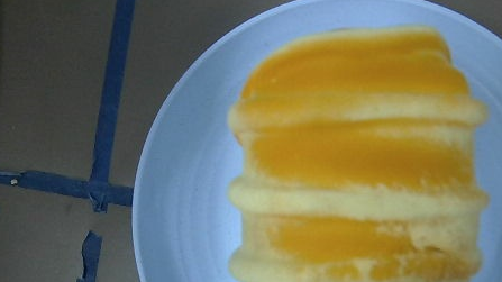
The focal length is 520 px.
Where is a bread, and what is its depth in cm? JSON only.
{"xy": [357, 196], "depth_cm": 12.9}
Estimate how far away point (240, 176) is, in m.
0.143
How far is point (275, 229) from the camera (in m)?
0.134
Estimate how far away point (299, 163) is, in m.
0.132
